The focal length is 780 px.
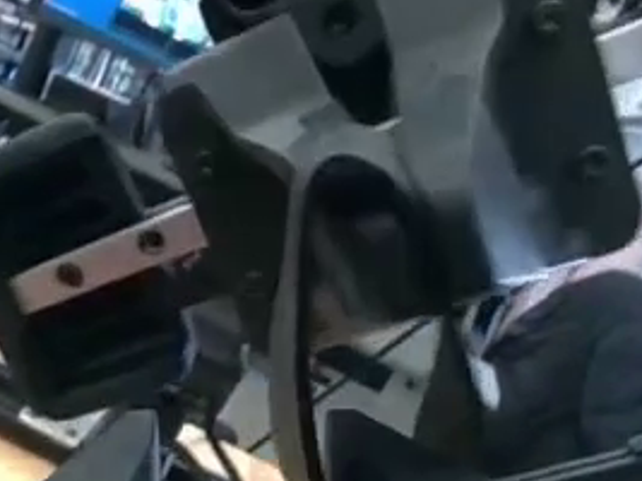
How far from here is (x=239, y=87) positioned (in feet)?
0.47

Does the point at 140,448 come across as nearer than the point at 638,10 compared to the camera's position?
Yes

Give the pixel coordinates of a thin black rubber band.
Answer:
(292, 424)

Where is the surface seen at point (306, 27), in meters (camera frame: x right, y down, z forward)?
(-0.004, -0.040, 0.156)

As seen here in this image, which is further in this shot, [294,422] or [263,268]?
[263,268]

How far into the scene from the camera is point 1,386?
0.57 m

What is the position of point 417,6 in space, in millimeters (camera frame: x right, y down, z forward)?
(15, -39, 141)

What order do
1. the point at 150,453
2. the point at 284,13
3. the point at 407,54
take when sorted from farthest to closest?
the point at 284,13, the point at 407,54, the point at 150,453

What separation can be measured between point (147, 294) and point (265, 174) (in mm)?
51

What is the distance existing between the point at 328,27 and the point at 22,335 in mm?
92

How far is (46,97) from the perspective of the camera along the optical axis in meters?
1.20

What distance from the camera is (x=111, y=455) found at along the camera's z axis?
0.273ft

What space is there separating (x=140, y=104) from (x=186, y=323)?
3.529 ft

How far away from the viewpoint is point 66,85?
119.4 cm

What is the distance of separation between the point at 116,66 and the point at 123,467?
1.25 m

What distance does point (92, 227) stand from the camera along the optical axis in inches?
6.82

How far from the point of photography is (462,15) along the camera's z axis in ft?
0.45

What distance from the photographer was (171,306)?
0.585 feet
